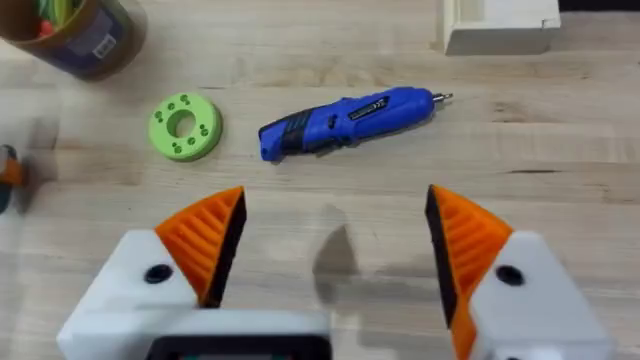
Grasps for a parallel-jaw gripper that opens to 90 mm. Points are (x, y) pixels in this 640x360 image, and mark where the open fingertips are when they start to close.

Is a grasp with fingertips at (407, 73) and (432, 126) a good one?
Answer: No

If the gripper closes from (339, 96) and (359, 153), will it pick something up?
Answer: Yes

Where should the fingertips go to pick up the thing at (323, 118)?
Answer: [[338, 93], [358, 156]]

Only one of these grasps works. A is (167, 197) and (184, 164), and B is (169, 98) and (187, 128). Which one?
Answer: B

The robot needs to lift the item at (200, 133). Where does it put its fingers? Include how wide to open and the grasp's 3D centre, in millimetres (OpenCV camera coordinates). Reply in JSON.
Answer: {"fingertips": [[188, 129], [214, 96]], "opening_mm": 54, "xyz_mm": [-158, -79, 471]}

